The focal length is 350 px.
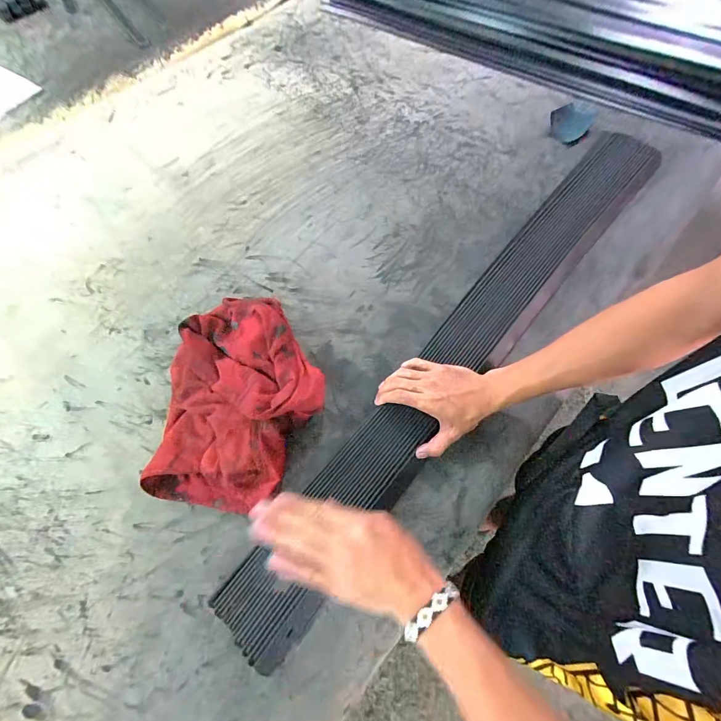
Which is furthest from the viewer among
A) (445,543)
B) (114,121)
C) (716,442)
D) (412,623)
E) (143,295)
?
(114,121)

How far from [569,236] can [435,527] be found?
58.9 cm

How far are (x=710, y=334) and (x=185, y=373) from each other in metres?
0.608

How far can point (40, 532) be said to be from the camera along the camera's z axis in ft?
1.534

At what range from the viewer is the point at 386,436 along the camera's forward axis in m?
0.502

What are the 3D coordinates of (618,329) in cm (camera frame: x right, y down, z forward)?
(27.9, -3.3, 37.5)

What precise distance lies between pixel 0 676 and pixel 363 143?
1020 millimetres

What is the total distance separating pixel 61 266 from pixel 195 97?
538 mm

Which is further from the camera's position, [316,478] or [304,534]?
[316,478]

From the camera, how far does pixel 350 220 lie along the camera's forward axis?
67.7cm

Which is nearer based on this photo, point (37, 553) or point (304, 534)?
point (304, 534)

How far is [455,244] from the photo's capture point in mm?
672

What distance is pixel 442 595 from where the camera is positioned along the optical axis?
322 millimetres

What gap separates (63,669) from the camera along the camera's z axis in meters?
0.406

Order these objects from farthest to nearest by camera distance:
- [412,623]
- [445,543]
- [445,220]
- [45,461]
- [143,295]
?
[445,220]
[143,295]
[45,461]
[445,543]
[412,623]

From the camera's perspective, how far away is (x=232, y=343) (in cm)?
50.6

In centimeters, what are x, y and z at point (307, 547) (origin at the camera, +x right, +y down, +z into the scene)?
(-5.1, 18.1, 33.5)

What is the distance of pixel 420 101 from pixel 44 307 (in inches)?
35.44

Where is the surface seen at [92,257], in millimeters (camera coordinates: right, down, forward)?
(-499, -192, 646)

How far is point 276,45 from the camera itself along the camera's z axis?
904 millimetres

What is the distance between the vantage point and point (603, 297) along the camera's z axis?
0.613m

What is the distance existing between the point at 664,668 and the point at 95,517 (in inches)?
23.57

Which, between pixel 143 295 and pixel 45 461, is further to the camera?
pixel 143 295
